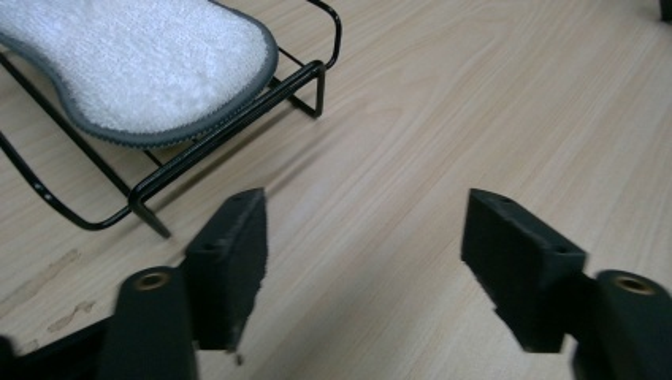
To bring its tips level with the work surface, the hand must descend 60 mm.
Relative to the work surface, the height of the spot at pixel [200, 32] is 54 mm.
